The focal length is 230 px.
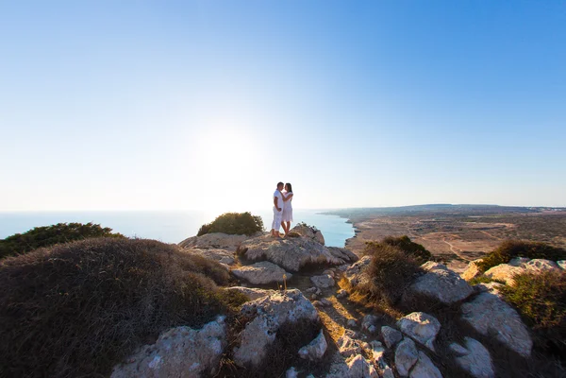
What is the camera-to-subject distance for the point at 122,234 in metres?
8.64

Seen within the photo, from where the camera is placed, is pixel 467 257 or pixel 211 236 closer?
pixel 211 236

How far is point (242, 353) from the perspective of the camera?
13.6 ft

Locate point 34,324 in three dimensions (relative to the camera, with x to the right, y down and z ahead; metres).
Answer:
(-3.90, 2.13, 3.59)

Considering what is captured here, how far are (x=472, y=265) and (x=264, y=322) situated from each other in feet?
27.9

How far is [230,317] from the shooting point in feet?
15.5

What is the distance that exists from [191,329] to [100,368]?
1325mm

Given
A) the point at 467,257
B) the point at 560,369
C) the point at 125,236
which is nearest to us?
the point at 560,369

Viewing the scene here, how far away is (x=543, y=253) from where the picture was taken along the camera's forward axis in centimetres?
725

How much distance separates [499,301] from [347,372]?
4104mm

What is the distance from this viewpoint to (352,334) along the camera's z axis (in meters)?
5.21

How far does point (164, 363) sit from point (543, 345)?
23.0ft

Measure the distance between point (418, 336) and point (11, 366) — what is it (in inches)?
269

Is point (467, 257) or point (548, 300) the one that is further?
point (467, 257)

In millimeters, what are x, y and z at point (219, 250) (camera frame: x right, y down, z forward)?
(-3516, 3412, 12633)

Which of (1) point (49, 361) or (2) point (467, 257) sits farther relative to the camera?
(2) point (467, 257)

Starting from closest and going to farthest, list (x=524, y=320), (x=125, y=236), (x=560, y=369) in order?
(x=560, y=369)
(x=524, y=320)
(x=125, y=236)

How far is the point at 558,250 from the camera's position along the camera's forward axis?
23.7ft

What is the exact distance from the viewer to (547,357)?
4328 millimetres

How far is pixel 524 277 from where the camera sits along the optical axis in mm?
5445

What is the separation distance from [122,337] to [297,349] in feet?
10.1

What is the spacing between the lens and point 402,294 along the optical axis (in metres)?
5.87

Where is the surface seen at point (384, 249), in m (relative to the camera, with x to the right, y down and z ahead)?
(3.17, 1.87, 7.14)
